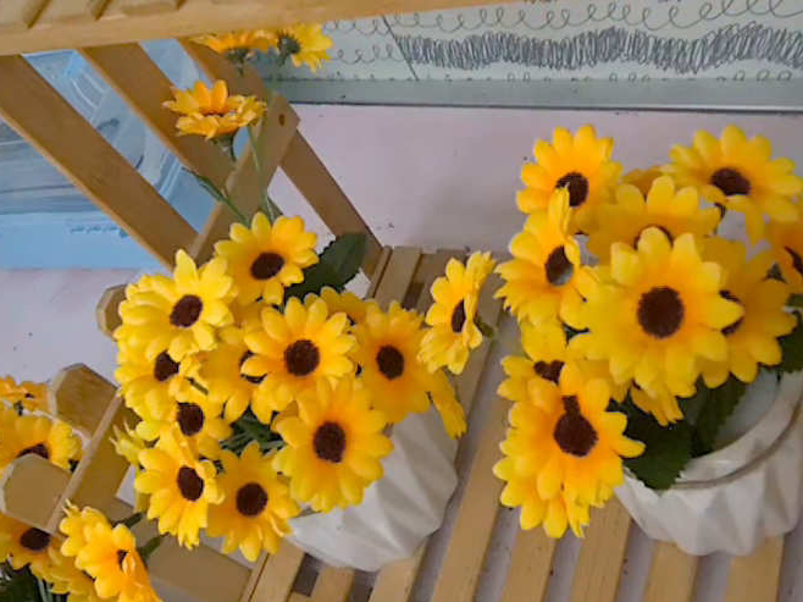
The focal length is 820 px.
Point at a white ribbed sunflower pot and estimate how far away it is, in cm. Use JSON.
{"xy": [383, 529], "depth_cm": 36.1}
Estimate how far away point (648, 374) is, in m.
0.196
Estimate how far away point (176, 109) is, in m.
0.343
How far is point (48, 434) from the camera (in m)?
0.328
